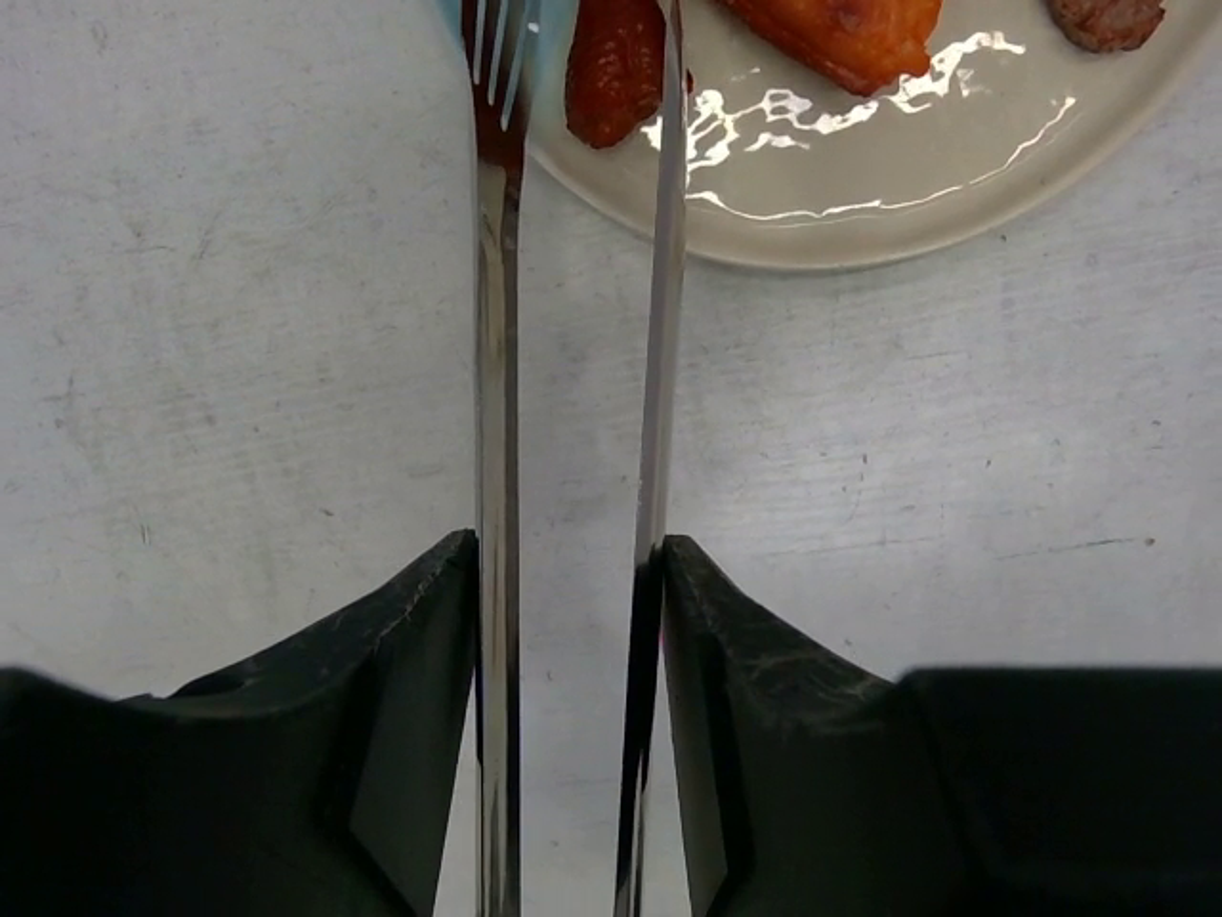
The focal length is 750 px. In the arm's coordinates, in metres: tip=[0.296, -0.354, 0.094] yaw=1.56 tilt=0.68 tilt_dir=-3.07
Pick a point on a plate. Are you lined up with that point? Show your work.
Plate: at (812, 176)
Where the gripper would land if lowered vertically: (599, 465)
Gap right in the picture ≈ 0.056 m
Gap up in the picture ≈ 0.081 m
Picture right, in the arm's axes = (cos(yaw), sin(yaw)) = (cos(1.56), sin(1.56)) = (0.011, 1.000)
Picture up, in the arm's axes = (-sin(yaw), cos(yaw)) = (-1.000, 0.011)
Move = gap right * picture right + gap up * picture up = 0.056 * (0.011, 1.000) + 0.081 * (-1.000, 0.011) = (-0.080, 0.057) m
Target = tip + move = (0.296, -0.354) + (-0.080, 0.057) = (0.216, -0.297) m
Length of the move = sqrt((-0.080)^2 + 0.057^2) = 0.098 m
Lined up (within 0.02 m)? 0.098 >= 0.02, so no
